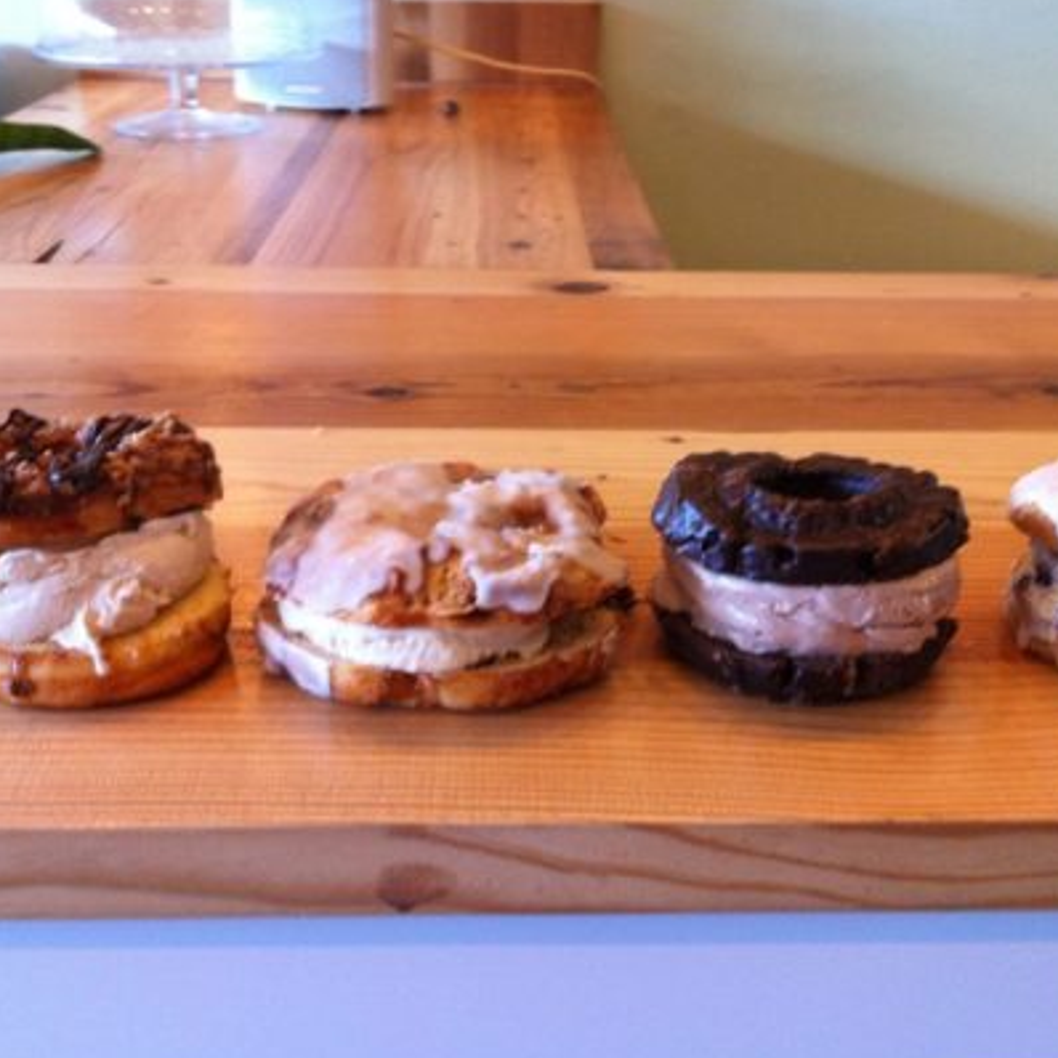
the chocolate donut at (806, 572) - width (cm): 7.6
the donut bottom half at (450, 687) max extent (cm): 8.8
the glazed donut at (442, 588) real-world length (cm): 9.4
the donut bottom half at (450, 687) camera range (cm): 58.6
